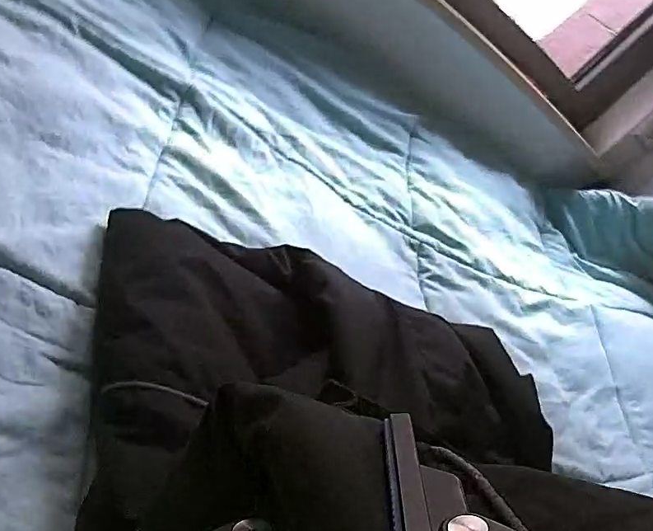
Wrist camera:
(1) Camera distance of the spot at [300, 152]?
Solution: 0.65m
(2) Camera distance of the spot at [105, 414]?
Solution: 0.25m
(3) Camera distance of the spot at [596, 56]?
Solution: 1.02m
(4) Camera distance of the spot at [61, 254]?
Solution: 0.32m
